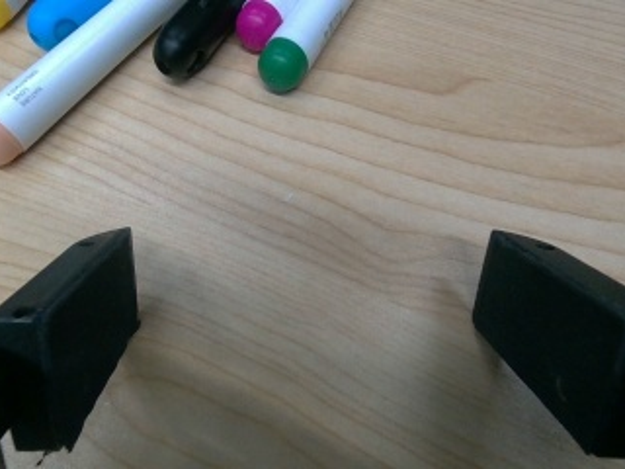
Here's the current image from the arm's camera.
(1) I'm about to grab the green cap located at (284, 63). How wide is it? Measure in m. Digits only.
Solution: 0.015
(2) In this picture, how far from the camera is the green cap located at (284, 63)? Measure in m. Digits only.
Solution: 0.126
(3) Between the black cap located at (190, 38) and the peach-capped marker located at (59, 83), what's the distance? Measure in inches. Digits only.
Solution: 1.6
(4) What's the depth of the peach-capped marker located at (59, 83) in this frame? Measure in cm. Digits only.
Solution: 12.3
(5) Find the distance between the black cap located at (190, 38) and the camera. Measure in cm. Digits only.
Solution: 12.8
